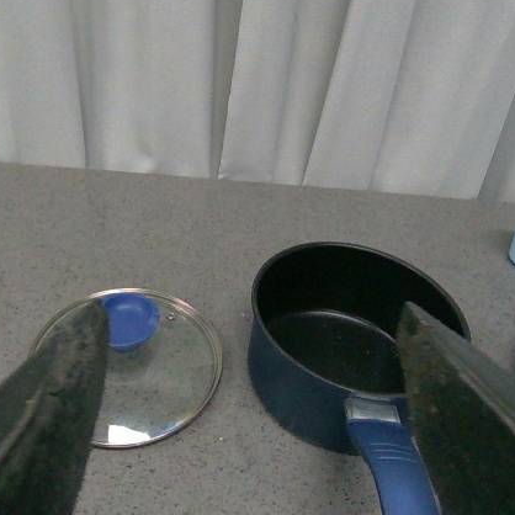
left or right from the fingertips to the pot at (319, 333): right
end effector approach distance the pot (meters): 0.279
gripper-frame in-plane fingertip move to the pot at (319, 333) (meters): 0.102 right / 0.257 down
